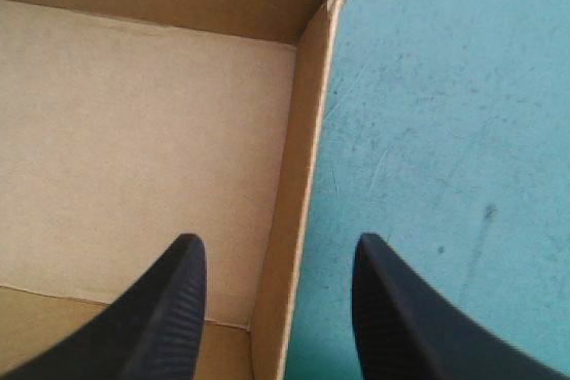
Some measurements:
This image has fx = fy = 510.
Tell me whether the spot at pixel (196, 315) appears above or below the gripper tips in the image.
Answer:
The spot at pixel (196, 315) appears below the gripper tips in the image.
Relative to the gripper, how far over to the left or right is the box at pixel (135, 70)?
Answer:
Best guess: 8 cm left.
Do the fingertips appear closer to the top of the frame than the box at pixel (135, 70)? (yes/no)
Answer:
No.
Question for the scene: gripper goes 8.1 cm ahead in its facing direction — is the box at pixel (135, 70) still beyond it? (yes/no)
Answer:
Yes
